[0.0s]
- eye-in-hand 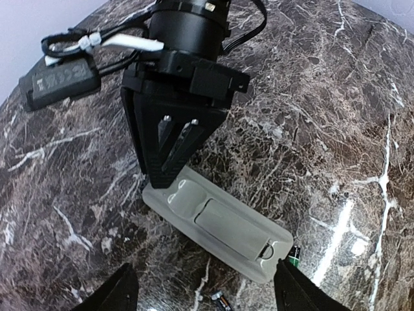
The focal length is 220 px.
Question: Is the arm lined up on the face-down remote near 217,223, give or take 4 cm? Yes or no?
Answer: yes

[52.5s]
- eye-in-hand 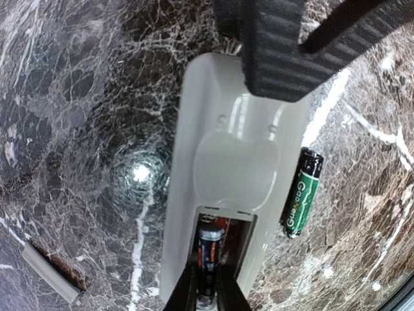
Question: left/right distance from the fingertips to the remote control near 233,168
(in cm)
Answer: 0.8 cm right

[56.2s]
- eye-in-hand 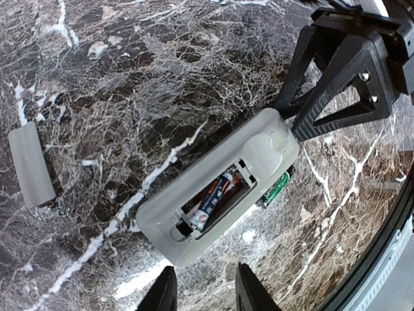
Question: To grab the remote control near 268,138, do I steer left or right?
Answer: right

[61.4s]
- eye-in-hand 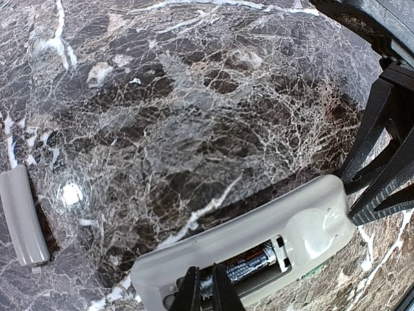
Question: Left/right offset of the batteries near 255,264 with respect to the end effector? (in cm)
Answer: 2.4 cm right

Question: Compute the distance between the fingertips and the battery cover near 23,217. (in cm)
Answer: 10.3 cm

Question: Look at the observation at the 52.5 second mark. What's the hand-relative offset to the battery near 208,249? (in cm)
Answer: 0.0 cm right, 1.7 cm up, 0.0 cm forward

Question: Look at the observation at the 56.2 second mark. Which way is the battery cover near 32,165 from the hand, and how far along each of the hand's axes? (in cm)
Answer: 11.2 cm left, 3.5 cm up, 3.9 cm forward

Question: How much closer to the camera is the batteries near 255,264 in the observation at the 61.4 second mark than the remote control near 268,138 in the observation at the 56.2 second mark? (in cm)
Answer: 5.3 cm

